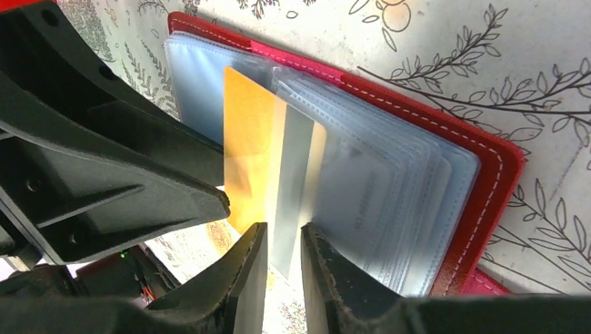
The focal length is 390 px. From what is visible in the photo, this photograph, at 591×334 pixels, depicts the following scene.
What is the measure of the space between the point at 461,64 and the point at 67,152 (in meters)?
0.13

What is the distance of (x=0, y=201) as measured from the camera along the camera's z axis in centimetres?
15.2

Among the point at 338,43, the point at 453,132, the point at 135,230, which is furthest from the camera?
the point at 135,230

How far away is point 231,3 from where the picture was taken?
15.7cm

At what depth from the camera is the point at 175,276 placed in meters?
0.37

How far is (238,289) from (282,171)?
2.83 inches

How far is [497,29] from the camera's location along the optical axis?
0.09 metres

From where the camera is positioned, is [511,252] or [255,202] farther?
[255,202]

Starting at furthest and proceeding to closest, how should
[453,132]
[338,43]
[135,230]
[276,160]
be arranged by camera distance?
[135,230]
[276,160]
[338,43]
[453,132]

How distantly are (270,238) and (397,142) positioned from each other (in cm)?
9.0

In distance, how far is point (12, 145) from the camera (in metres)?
0.15

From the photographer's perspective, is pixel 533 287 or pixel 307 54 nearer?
pixel 533 287

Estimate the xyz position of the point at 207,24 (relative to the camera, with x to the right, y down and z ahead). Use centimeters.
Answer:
(-3.8, -6.1, 17.0)

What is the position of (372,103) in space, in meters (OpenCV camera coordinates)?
(0.023, -0.019, 0.120)

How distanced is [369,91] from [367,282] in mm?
59

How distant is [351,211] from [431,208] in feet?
0.09

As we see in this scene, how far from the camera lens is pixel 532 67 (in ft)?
0.28

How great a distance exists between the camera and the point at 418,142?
0.343 ft

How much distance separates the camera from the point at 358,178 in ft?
0.40

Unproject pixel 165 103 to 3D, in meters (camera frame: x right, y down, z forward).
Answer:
(-0.080, -0.039, 0.241)

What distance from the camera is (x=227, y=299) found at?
0.07m

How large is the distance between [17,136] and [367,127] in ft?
0.44

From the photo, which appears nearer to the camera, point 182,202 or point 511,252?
point 511,252
